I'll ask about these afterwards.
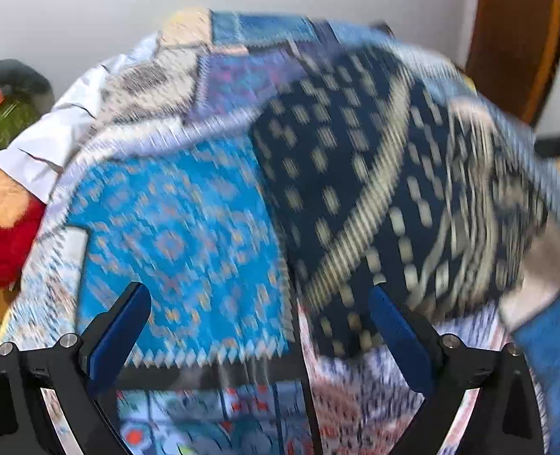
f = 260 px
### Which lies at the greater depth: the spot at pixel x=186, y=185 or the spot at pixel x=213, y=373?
The spot at pixel x=186, y=185 is farther.

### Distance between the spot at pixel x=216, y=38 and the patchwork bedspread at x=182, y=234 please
The distance is about 496 mm.

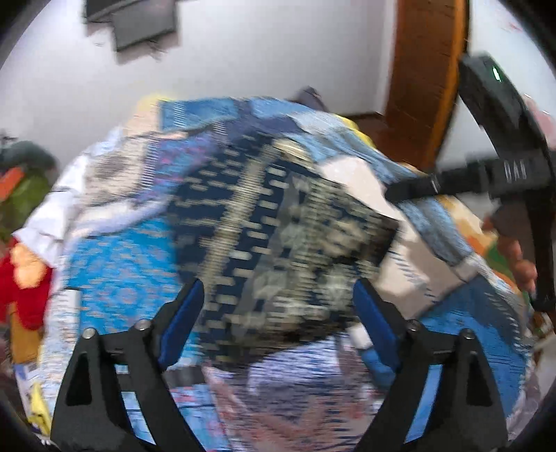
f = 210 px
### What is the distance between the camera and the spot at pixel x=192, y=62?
Roughly 989 mm from the viewpoint.

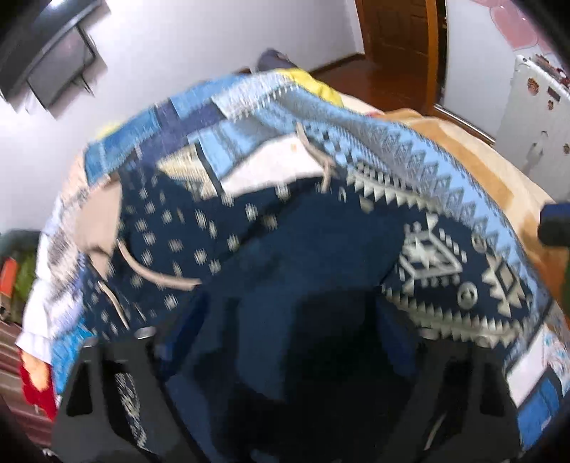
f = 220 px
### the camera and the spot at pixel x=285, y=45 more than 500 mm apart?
Yes

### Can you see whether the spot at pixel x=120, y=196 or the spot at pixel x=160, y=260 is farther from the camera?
That would be the spot at pixel x=120, y=196.

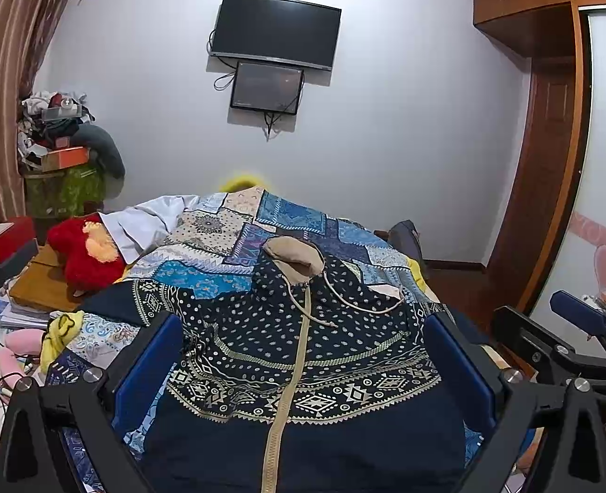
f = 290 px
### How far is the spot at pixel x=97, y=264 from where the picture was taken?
About 587 mm from the camera.

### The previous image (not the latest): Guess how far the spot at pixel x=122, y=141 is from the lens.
It's 428 mm away.

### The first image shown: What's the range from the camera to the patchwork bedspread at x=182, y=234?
278 mm or so.

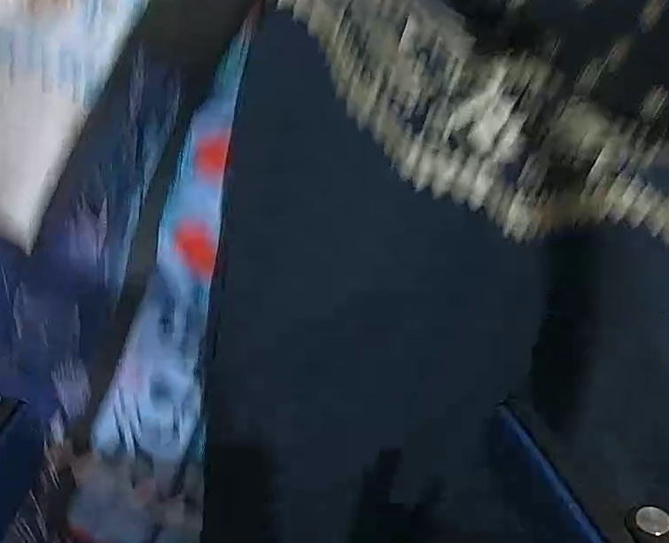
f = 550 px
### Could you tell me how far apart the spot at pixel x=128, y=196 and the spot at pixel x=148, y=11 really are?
Just about 53 mm.

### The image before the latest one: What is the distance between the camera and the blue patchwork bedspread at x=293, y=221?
The camera is 1062 mm from the blue patchwork bedspread at x=293, y=221.

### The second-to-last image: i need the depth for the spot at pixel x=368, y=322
The camera is 580 mm from the spot at pixel x=368, y=322.

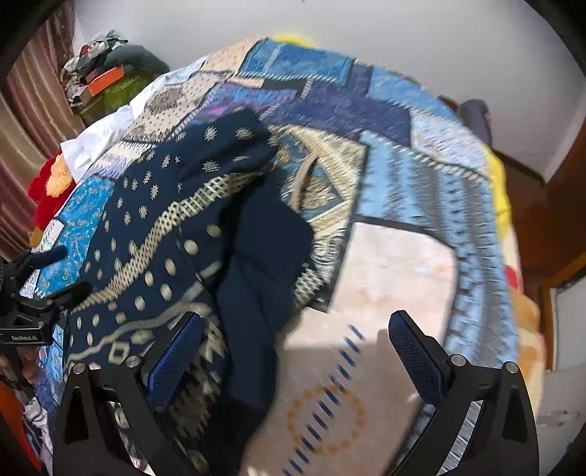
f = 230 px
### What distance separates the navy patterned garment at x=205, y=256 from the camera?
About 131 mm.

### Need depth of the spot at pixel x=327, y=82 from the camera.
I'd estimate 375 mm.

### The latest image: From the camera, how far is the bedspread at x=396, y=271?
Roughly 155 mm from the viewpoint.

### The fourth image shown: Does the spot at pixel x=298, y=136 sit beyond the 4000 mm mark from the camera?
No

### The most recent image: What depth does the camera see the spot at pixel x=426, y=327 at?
About 133 mm from the camera.

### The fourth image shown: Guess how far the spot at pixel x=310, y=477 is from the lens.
Somewhere near 219 mm.

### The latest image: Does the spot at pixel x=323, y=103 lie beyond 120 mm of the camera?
Yes

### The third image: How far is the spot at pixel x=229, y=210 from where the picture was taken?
Close to 168 mm.

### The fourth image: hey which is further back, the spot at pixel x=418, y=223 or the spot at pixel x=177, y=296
That would be the spot at pixel x=418, y=223.

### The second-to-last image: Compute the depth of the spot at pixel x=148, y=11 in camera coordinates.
Close to 132 mm.

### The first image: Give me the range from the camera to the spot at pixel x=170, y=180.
The depth is 306 mm.

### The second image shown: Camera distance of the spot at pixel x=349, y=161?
372 mm.

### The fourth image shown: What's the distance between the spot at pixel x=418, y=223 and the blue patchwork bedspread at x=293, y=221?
Approximately 1375 mm.

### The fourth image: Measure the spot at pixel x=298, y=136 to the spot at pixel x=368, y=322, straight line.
Looks like 1428 mm.

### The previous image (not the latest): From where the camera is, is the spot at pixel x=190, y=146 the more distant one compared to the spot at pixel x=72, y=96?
Yes

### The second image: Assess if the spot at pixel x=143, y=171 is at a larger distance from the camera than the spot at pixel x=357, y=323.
Yes

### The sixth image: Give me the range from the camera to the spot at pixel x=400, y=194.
The spot at pixel x=400, y=194 sits about 187 mm away.

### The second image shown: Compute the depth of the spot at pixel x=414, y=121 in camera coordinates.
Looks like 1548 mm.

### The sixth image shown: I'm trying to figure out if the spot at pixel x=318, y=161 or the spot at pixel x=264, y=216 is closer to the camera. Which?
The spot at pixel x=264, y=216.

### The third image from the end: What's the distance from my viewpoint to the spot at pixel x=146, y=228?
Somewhere near 804 mm.

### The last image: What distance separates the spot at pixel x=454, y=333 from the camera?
It's 125 mm away.

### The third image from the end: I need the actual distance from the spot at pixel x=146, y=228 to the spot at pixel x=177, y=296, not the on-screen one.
~353 mm

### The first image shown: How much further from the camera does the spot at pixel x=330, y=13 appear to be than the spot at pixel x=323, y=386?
Close to 960 mm.

